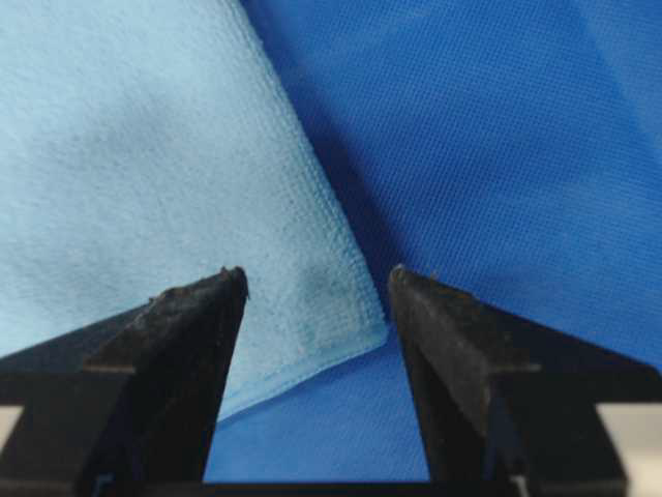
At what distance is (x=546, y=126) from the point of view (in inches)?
8.01

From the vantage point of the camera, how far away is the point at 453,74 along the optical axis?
20.8 cm

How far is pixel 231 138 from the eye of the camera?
7.67 inches

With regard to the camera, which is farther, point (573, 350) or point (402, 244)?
point (402, 244)

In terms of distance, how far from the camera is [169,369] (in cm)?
9.8

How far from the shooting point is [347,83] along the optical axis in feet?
0.693

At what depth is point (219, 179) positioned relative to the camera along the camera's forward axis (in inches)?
7.74

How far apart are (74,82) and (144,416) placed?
148 mm

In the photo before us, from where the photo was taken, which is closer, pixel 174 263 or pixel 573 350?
pixel 573 350

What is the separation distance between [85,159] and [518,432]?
0.162 meters

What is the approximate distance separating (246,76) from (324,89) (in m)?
0.029

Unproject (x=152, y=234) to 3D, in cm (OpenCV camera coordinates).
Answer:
(-5.2, -0.7, 19.9)

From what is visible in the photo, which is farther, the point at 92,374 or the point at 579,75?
the point at 579,75

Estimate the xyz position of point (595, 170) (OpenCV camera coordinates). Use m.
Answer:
(0.080, -0.026, 0.201)

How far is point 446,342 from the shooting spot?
0.372ft

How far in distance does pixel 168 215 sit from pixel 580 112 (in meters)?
0.128

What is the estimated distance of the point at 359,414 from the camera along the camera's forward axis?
0.657ft

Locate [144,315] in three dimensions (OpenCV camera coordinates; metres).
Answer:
(-0.030, 0.009, 0.110)

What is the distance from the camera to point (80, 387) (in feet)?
0.267

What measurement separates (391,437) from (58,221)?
0.389 ft
